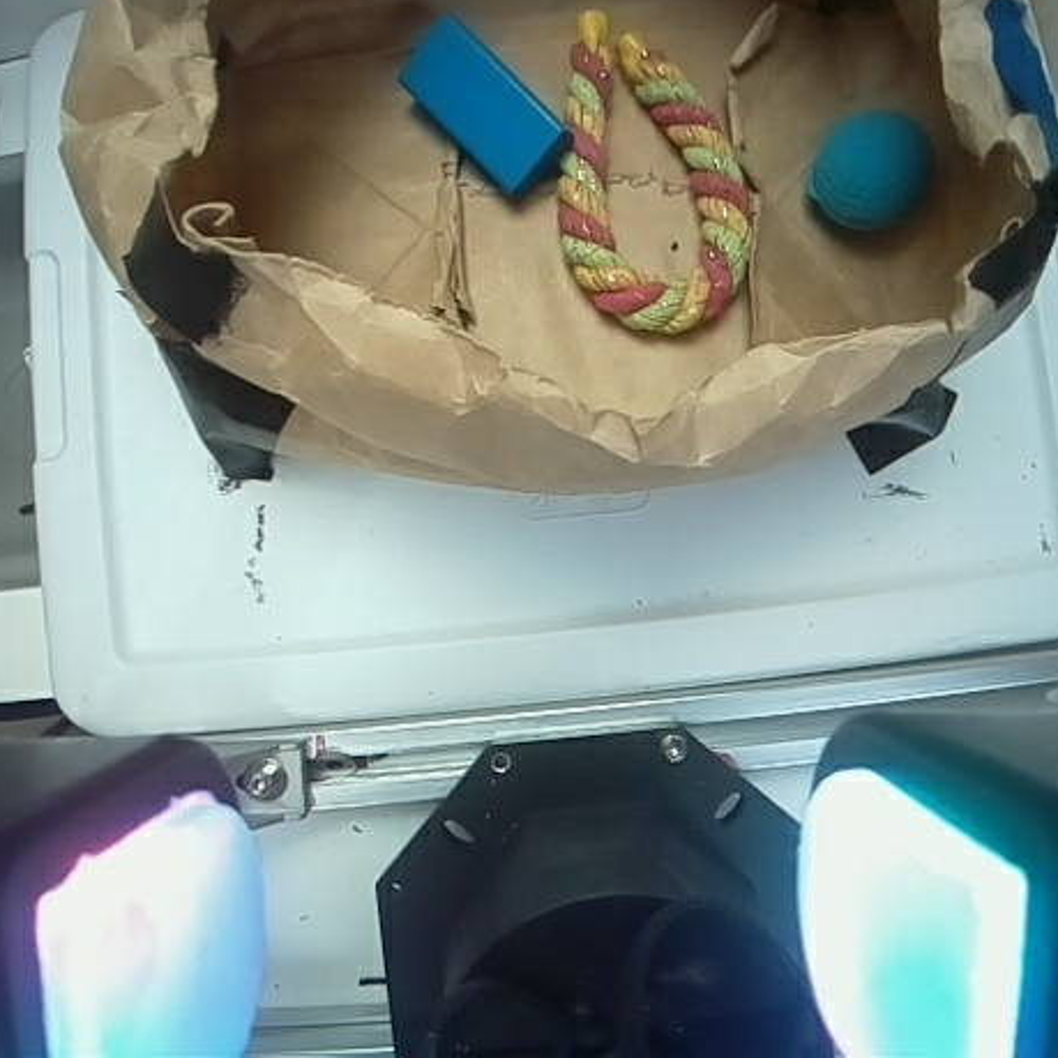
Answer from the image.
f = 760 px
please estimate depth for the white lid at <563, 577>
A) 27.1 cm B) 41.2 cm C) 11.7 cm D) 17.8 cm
A
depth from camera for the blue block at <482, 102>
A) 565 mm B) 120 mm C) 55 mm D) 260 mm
D
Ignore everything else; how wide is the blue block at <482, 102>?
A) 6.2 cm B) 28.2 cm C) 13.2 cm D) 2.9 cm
D
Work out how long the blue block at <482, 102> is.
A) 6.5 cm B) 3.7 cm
A
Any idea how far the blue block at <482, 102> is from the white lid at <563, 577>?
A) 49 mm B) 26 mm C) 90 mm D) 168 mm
D
